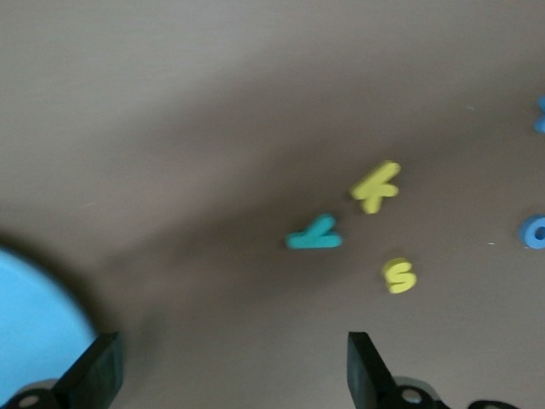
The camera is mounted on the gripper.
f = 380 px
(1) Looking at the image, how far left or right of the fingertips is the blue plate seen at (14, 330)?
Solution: From here, 15.7 cm left.
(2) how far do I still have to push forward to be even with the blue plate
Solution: Close to 9.1 cm.
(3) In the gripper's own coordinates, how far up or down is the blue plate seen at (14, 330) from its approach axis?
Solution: It's 3.8 cm down in the gripper's frame.
